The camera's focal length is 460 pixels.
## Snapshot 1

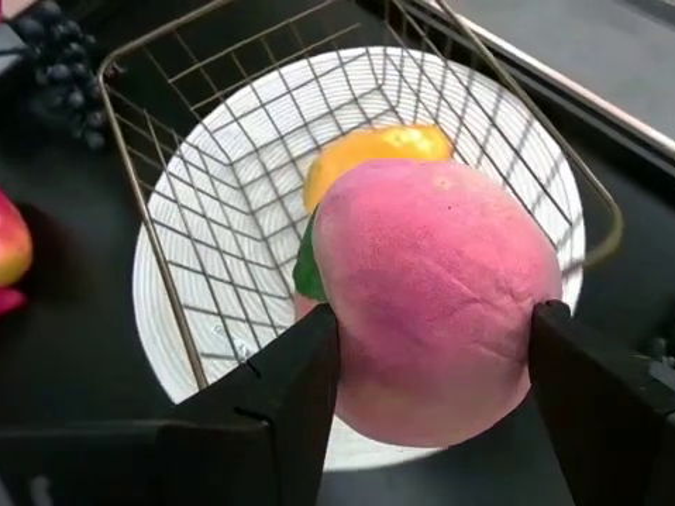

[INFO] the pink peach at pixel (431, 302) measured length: 6.9 cm.
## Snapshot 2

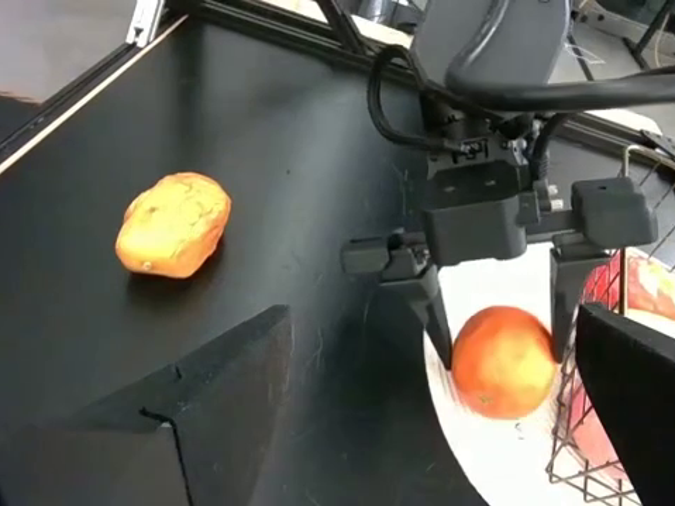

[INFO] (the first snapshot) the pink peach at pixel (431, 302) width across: 4.6 cm.
